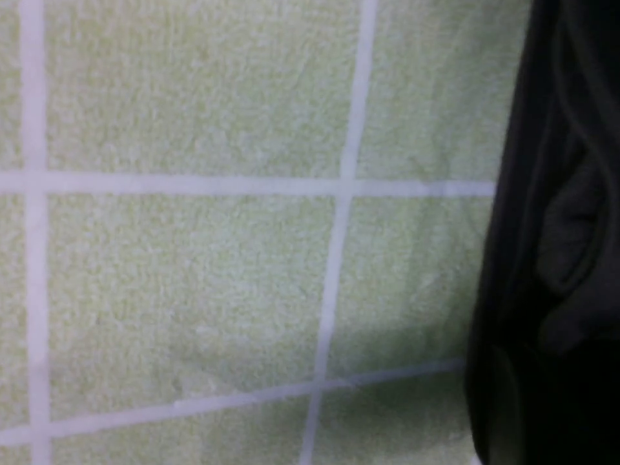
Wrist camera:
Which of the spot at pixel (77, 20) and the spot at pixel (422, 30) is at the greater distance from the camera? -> The spot at pixel (422, 30).
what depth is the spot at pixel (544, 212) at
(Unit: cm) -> 12.1 centimetres.
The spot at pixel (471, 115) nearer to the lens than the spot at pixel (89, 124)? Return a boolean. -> False
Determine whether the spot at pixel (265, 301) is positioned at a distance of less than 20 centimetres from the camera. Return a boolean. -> True
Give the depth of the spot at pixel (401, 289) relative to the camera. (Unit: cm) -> 11.9 centimetres.
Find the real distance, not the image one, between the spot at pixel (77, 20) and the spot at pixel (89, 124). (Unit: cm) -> 1.4 centimetres.
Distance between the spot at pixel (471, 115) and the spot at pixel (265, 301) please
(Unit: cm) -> 5.3 centimetres.
